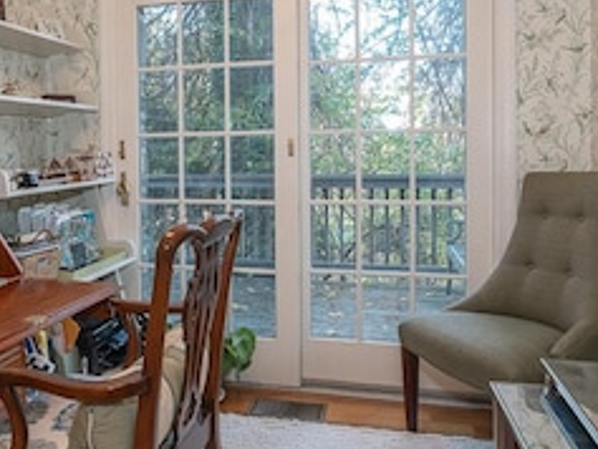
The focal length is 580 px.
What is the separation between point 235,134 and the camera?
2891 mm

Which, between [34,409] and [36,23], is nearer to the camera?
[34,409]

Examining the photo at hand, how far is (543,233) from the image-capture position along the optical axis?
8.15ft

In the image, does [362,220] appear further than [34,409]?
Yes

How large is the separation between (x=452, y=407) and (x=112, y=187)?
6.49ft

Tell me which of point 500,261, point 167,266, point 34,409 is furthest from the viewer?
point 500,261

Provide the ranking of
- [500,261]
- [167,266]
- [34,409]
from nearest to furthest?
[167,266] < [34,409] < [500,261]

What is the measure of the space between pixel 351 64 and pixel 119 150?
1.27 metres

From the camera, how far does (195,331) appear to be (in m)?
1.33

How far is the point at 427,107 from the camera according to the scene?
276cm

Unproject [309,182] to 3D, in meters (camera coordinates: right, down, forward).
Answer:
(0.02, -0.23, 2.88)

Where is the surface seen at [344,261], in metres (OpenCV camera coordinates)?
(0.19, 0.16, 2.92)

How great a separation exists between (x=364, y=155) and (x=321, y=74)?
45 centimetres

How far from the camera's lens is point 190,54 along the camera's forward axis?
113 inches

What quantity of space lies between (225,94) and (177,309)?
1.81m

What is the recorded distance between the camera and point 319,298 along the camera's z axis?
2.97 metres

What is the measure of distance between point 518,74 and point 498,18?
0.86 ft

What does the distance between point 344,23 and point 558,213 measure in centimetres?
127

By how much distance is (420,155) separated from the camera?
2797 millimetres

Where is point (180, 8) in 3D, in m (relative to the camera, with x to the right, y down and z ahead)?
(-0.63, -1.13, 2.85)

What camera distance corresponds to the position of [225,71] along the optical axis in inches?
113

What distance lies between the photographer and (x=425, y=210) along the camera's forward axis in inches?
111
